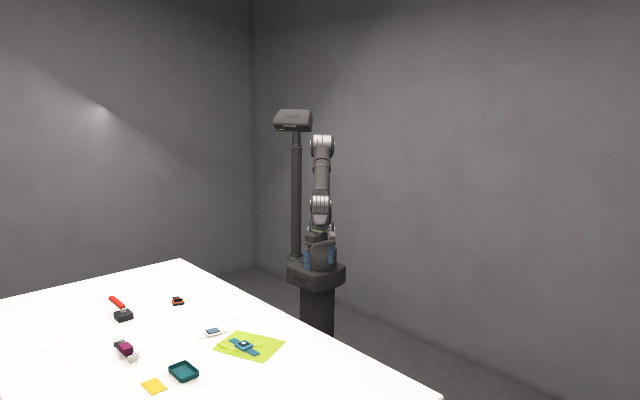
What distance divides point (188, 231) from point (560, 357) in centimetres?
297.4

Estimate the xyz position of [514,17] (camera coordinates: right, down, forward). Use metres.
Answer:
(1.052, -0.988, 2.578)

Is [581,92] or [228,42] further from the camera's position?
[228,42]

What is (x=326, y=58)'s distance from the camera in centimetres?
364.7

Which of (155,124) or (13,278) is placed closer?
(13,278)

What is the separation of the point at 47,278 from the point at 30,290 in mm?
129

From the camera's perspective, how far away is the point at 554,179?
2537 millimetres

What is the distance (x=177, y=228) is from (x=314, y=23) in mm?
2037

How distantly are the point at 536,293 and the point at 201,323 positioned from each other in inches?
73.74

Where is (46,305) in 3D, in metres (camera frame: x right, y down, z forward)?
(-1.164, 0.449, 2.027)

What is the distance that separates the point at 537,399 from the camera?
8.749 ft

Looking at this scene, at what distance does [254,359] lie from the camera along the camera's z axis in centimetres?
163.0

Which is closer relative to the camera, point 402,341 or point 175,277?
point 175,277

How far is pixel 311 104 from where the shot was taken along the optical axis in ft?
12.589

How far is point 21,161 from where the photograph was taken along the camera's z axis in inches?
126.50

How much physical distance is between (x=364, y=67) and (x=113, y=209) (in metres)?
2.188

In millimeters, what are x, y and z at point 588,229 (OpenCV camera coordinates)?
(1379, 152, 2447)

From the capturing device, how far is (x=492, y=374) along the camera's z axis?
290.4cm

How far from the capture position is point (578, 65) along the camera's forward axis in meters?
2.380

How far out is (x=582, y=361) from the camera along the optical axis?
255.5 centimetres

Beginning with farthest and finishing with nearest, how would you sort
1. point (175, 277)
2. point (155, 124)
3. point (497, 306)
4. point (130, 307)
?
1. point (155, 124)
2. point (497, 306)
3. point (175, 277)
4. point (130, 307)

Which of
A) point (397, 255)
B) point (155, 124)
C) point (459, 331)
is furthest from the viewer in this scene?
point (155, 124)

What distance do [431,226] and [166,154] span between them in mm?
2207
